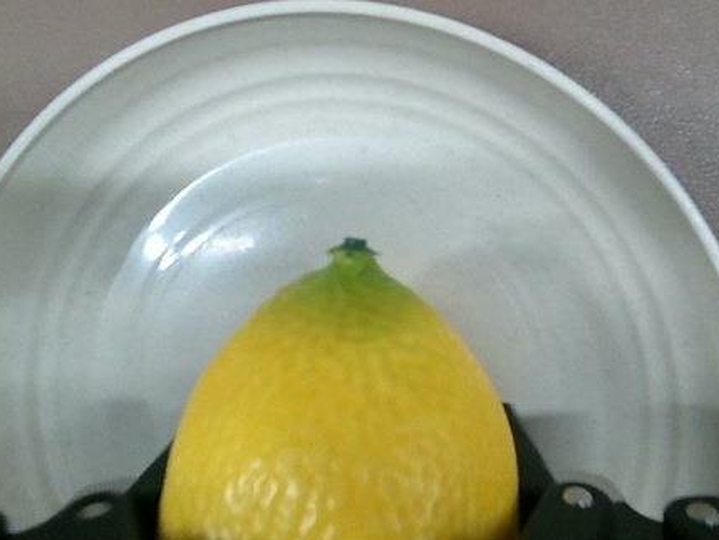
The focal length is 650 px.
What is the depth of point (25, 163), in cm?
15.4
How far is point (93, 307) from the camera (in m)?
0.17
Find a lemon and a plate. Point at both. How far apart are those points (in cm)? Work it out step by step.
Lemon: at (341, 456), depth ≈ 10.0 cm
Plate: at (196, 171), depth ≈ 16.1 cm
Gap across the image ≈ 6.2 cm
Depth gap = 16.1 − 10.0 = 6.1 cm
Total distance = √(gap across the image² + depth gap²) = √(6.2² + 6.1²) = 8.7 cm
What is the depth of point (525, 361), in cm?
15.5
